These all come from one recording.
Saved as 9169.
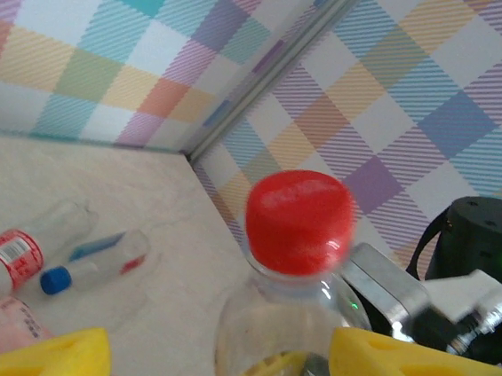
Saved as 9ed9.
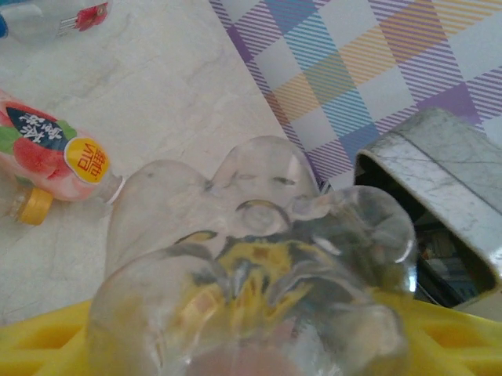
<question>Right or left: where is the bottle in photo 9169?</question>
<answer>left</answer>
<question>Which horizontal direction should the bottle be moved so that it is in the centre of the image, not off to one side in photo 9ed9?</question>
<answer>right</answer>
